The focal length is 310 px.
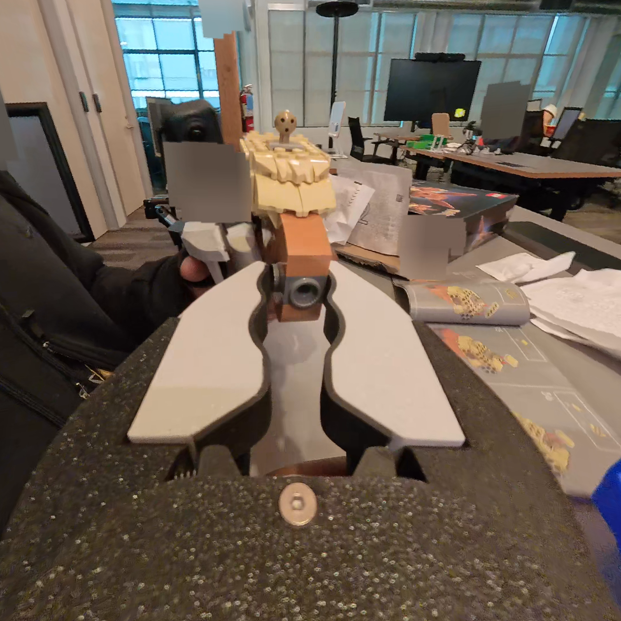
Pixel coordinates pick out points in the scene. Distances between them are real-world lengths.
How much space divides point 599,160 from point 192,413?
11.734ft

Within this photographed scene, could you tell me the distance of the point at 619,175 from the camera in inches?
84.45

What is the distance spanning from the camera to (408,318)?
0.320 feet

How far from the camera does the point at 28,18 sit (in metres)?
1.979

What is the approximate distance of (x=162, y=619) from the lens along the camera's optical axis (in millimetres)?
41

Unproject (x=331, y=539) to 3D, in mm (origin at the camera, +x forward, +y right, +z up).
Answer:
(49, 3, -33)

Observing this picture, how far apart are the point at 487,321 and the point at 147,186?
14.964 ft

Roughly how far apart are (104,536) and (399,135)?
511.6 centimetres

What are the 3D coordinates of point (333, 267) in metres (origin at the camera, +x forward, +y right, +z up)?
(0.120, 0.009, 0.017)

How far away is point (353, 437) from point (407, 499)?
0.82 inches

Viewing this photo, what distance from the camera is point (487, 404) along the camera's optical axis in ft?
0.244

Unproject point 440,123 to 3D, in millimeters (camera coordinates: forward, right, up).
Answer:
(3253, 1371, 2015)

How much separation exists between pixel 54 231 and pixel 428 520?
0.407m

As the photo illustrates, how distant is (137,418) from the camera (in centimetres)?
6.6

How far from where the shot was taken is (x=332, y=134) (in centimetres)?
226.6

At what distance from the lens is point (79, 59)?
7.928 feet

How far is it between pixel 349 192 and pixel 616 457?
1.497 ft

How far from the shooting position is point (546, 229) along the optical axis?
0.676 meters
